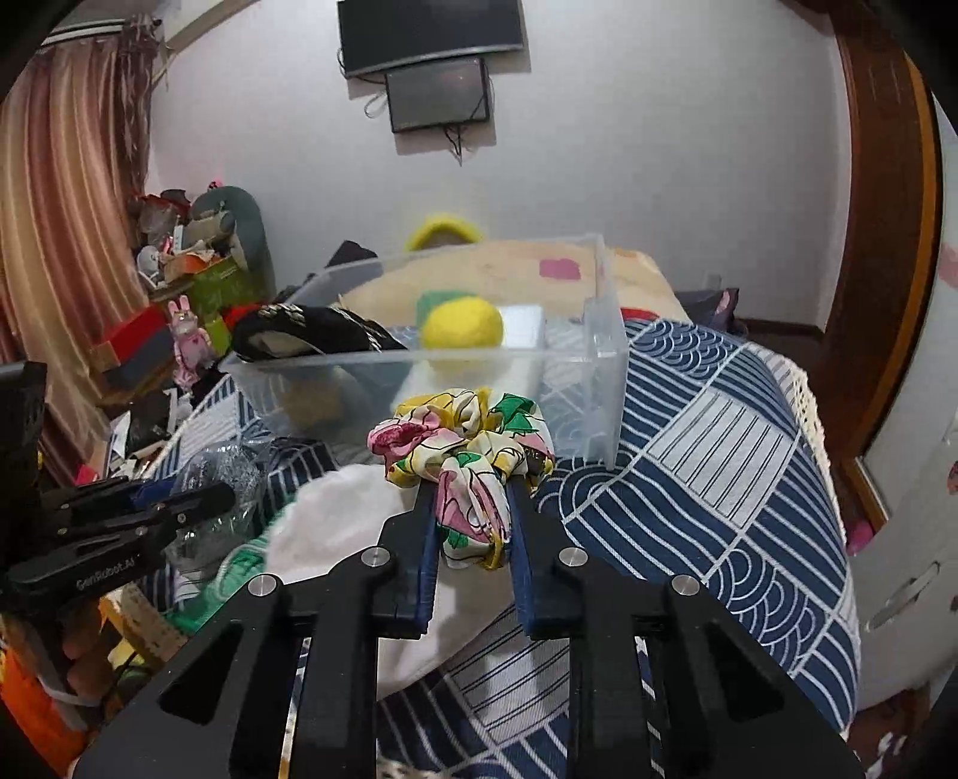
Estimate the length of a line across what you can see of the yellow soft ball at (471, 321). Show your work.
Physical size ≈ 4.5 cm
Edges: (423, 323), (502, 321)
Size in the image = √((502 − 423)² + (323 − 321)²) = 79 px
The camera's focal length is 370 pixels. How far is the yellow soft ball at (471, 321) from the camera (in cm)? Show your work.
Depth = focal length × physical size / size in the image = 370 × 4.5 / 79 = 21.1 cm
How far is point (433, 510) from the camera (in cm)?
10.3
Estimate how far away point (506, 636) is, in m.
0.129
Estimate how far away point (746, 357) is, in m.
0.219
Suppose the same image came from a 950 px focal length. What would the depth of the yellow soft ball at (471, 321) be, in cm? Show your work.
Depth = focal length × physical size / size in the image = 950 × 4.5 / 79 = 54.1 cm
